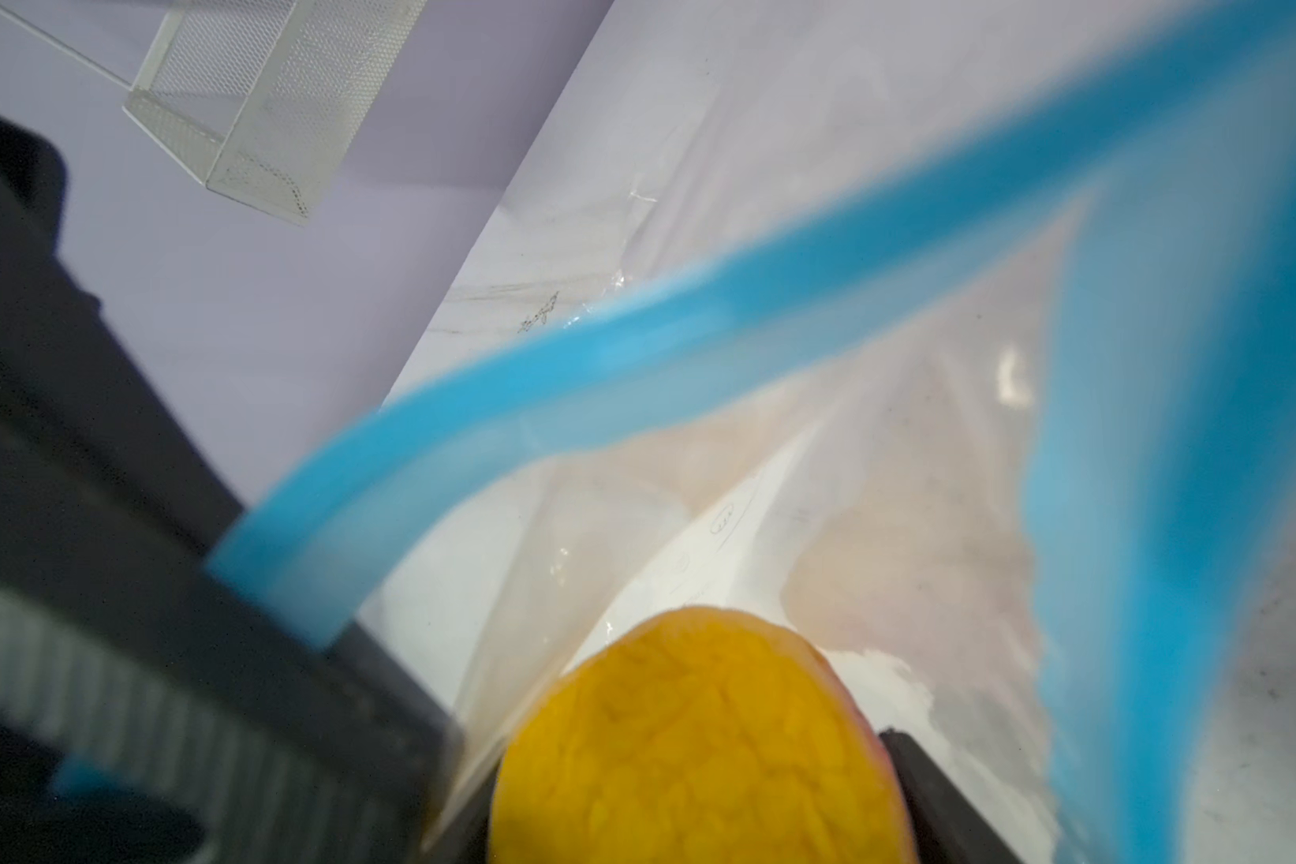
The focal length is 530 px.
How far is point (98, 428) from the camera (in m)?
0.044
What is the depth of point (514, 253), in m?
0.467
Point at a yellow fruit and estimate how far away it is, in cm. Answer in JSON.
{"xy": [674, 718], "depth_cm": 6.8}
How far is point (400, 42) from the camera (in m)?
0.358
